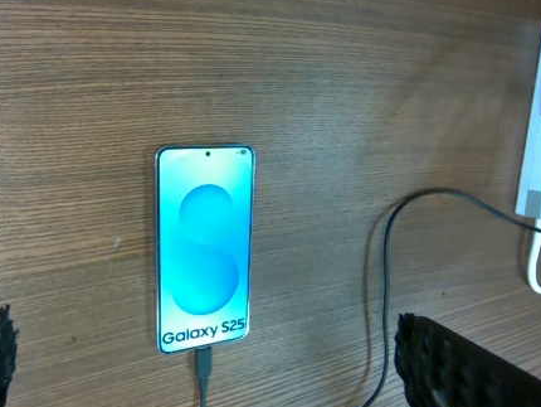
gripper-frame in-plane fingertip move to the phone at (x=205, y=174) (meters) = left: 0.005, then down: 0.038
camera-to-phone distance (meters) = 0.273
